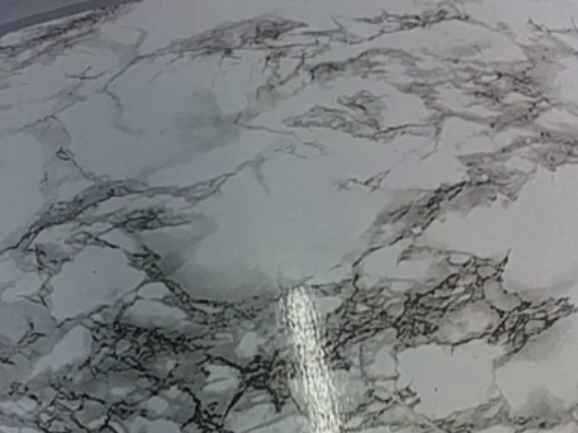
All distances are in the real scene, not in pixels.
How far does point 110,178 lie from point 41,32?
0.17 meters

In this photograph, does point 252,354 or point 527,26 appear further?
point 527,26

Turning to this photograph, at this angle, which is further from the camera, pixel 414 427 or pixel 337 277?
pixel 337 277

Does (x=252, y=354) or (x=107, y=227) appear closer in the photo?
(x=252, y=354)

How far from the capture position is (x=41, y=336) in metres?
0.26

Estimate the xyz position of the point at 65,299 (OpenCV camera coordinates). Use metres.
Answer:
(-0.127, 0.046, 0.267)

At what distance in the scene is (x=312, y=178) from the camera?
1.017 ft

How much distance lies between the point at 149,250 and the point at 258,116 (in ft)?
0.37

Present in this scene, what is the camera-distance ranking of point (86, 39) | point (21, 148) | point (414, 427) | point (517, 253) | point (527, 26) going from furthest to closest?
point (527, 26), point (86, 39), point (21, 148), point (517, 253), point (414, 427)

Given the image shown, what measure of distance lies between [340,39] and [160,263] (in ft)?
0.71

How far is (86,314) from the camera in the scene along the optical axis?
26.4 cm

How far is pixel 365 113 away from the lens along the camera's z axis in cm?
33.6

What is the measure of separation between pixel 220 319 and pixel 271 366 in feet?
0.12

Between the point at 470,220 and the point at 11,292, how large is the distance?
0.28 meters

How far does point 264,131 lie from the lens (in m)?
0.33

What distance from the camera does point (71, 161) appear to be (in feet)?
1.02

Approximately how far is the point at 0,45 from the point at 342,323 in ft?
1.15

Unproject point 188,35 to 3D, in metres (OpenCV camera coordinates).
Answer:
(-0.074, -0.139, 0.367)

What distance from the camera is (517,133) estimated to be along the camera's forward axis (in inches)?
13.30

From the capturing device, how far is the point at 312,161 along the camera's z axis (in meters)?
0.32

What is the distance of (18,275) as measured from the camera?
272 mm

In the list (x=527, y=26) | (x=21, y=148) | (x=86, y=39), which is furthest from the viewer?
(x=527, y=26)

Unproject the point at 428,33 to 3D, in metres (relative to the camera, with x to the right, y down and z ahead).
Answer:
(0.111, -0.147, 0.380)
